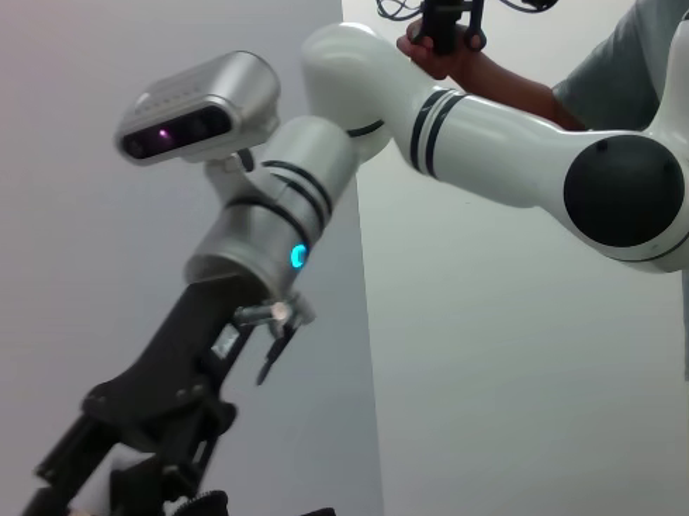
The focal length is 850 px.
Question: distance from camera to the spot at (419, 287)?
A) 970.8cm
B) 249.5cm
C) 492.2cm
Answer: B) 249.5cm

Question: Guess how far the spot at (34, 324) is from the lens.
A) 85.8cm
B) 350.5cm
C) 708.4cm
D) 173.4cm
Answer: A) 85.8cm

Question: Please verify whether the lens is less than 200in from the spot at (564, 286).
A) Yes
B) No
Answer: A) Yes

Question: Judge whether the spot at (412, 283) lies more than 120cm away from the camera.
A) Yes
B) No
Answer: A) Yes

